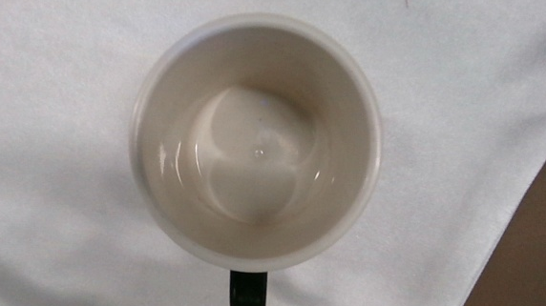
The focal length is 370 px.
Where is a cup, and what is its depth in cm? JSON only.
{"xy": [256, 139], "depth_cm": 21.4}
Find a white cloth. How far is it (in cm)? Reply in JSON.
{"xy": [54, 254], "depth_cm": 22.7}
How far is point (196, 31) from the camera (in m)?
0.140
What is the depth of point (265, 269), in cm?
14.6
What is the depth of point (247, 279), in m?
0.184
